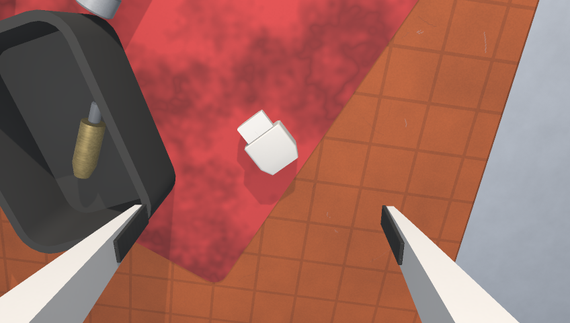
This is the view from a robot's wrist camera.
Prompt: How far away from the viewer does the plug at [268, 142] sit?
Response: around 0.195 m

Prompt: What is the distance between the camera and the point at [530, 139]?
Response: around 0.842 m

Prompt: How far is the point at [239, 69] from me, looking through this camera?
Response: around 0.195 m

